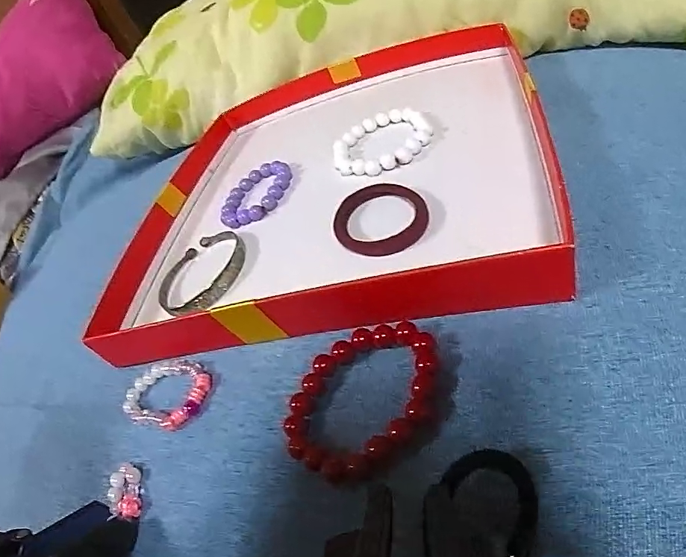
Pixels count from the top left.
Estimate the camera's range to the surface at [189, 116].
Approximately 43.9 cm.
Estimate the camera's range to the surface at [666, 97].
Approximately 23.3 cm.
Estimate the camera's range to the surface at [469, 65].
Approximately 32.9 cm.
Estimate the camera's range to the surface at [634, 540].
Approximately 9.5 cm.
Estimate the camera's range to the surface at [381, 373].
Approximately 17.3 cm.
Estimate the camera's range to the surface at [518, 195].
Approximately 20.7 cm.
